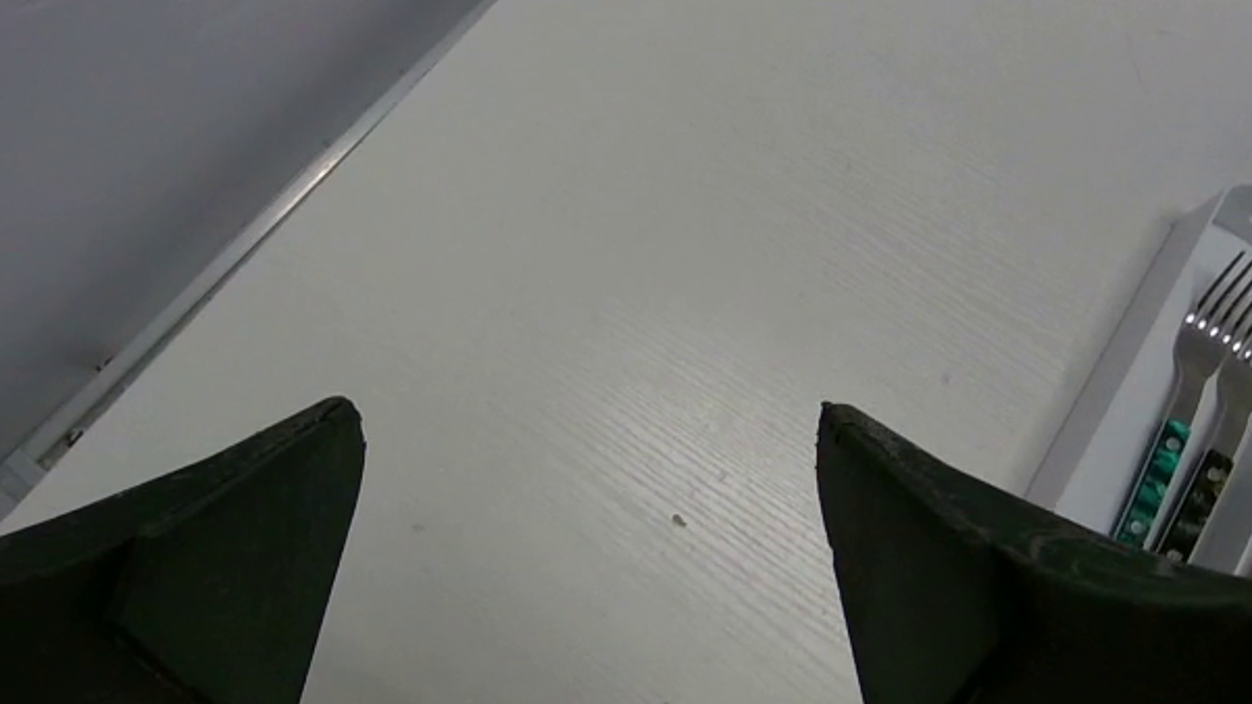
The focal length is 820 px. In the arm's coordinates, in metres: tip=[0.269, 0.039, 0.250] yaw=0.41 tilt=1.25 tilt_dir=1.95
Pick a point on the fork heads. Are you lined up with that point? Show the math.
Fork heads: at (1225, 319)
Where the gripper would land if lowered vertically: (561, 547)
Error right in the picture ≈ 0.340 m
Error up in the picture ≈ 0.116 m
Picture right, in the arm's axes = (cos(yaw), sin(yaw)) = (cos(0.41), sin(0.41)) = (0.917, 0.399)
Picture up, in the arm's axes = (-sin(yaw), cos(yaw)) = (-0.399, 0.917)
Move = error right × picture right + error up × picture up = 0.340 × (0.917, 0.399) + 0.116 × (-0.399, 0.917) = (0.265, 0.242) m
Goal = tip + move = (0.269, 0.039) + (0.265, 0.242) = (0.534, 0.281) m
Length of the move = √(0.265² + 0.242²) = 0.359 m
Lined up (within 0.02 m)? 0.359 ≥ 0.02, so no
